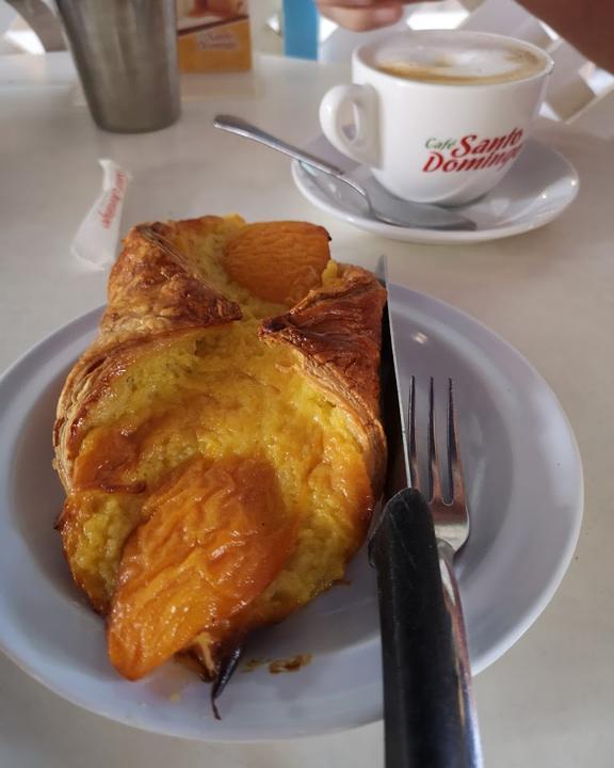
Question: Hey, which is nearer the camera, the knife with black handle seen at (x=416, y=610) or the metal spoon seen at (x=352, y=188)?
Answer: The knife with black handle sits closer.

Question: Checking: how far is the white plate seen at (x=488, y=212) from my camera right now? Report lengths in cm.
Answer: The camera is 49 cm from the white plate seen at (x=488, y=212).

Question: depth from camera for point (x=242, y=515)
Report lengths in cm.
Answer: That's 30 cm.

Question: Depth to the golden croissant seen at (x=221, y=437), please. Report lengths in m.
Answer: 0.31 m.

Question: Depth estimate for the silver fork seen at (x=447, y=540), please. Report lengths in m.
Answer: It's 0.30 m away.

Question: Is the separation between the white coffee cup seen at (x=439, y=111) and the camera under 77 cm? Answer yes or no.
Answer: Yes

